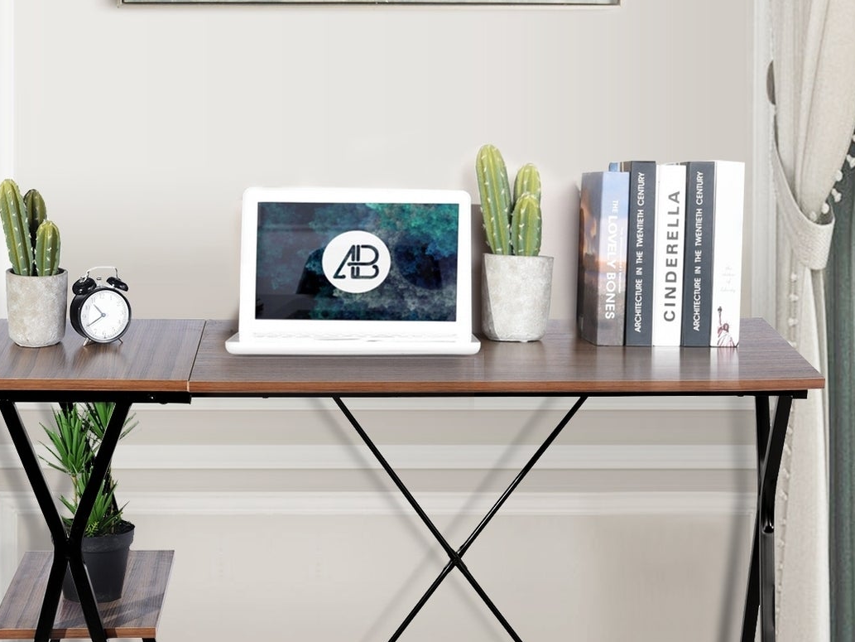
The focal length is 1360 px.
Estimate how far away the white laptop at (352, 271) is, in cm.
205.3
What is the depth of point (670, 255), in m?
2.082
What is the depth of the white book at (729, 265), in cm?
208.4
